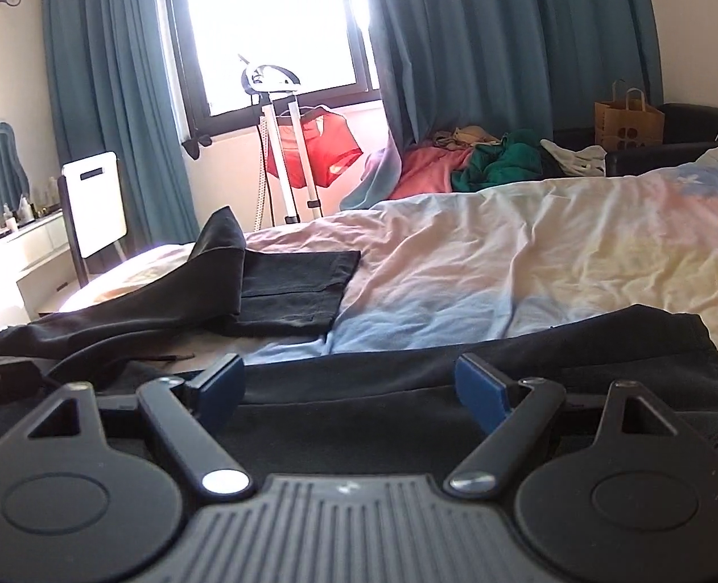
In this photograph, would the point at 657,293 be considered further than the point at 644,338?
Yes

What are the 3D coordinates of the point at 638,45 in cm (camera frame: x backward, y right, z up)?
(-148.7, 139.9, 117.7)

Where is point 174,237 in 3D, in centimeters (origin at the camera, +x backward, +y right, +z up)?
(-194.9, -91.1, 25.8)

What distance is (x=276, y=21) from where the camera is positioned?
1.75 meters

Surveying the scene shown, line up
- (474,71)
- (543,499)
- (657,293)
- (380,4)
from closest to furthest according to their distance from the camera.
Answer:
(543,499) < (657,293) < (380,4) < (474,71)

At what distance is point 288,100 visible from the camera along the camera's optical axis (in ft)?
4.72

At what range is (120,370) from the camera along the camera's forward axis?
1.422ft

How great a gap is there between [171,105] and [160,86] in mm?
117

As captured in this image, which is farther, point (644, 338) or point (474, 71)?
point (474, 71)

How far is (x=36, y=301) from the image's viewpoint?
1506mm

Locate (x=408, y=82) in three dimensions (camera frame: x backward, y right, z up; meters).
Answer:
(-1.524, 0.201, 0.824)

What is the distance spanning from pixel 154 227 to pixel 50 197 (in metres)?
0.58

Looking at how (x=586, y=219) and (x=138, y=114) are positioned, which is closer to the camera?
(x=586, y=219)

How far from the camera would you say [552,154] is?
1.37 metres

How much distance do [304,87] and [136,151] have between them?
0.90 meters

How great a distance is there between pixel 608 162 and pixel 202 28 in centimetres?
196.0

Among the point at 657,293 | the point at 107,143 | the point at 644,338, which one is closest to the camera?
the point at 644,338

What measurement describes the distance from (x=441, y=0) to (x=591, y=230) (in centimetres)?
142.7

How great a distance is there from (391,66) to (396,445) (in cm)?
154.5

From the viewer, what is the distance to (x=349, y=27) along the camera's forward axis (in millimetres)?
1731

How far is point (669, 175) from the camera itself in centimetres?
75.6

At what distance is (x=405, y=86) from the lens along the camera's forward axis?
5.015ft

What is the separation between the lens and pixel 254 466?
0.31 meters
